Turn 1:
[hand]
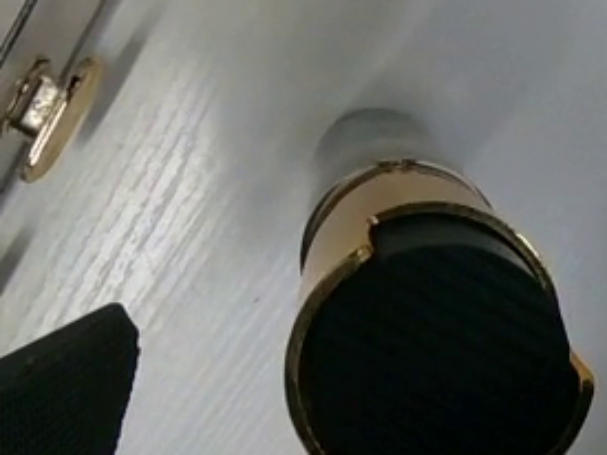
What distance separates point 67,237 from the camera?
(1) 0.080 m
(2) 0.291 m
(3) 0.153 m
(2)
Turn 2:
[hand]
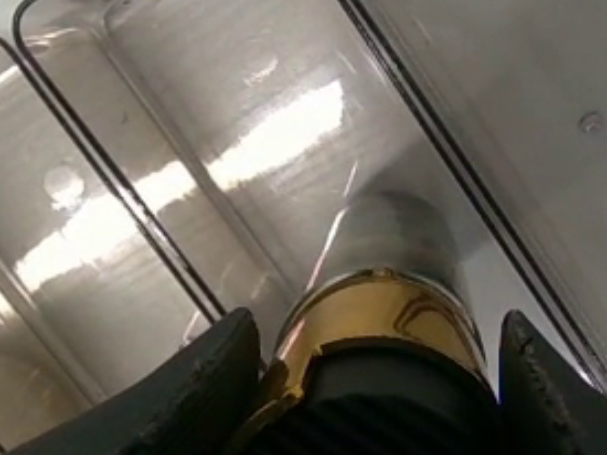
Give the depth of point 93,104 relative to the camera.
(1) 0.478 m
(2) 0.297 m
(2)
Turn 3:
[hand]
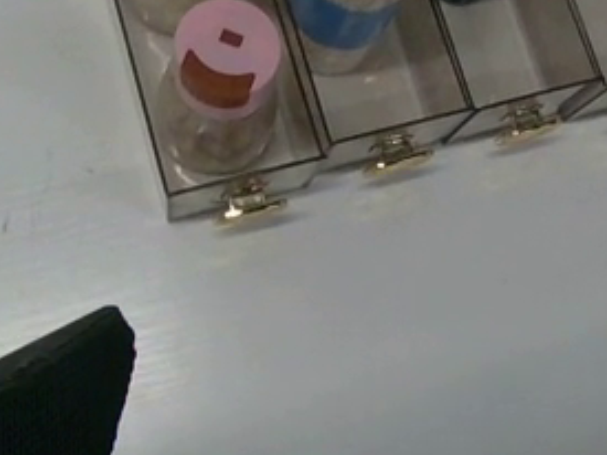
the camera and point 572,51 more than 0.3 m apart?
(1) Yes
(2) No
(1)
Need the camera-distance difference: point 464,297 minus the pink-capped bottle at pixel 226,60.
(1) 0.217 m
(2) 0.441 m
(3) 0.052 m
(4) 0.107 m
(4)
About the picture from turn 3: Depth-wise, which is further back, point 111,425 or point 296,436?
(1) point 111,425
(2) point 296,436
(2)
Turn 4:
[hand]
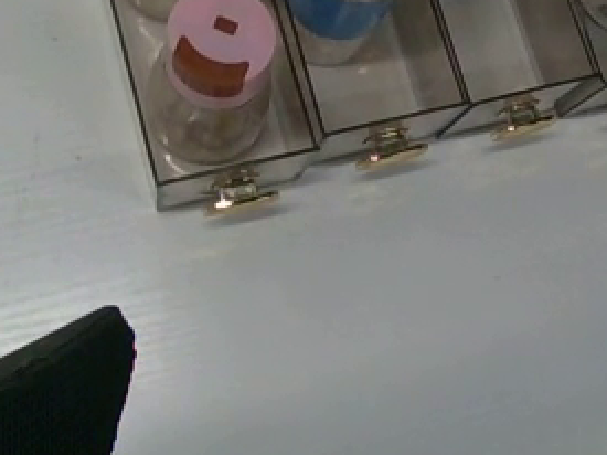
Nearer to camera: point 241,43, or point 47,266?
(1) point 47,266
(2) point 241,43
(2)
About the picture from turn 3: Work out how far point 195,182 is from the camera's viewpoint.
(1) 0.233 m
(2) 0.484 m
(2)
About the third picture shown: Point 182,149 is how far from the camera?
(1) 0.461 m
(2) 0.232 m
(1)
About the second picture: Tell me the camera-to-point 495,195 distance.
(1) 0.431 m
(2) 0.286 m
(2)
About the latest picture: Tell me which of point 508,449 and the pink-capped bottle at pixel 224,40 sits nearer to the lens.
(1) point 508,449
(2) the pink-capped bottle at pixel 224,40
(2)
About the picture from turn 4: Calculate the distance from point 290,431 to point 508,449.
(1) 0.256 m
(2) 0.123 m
(2)
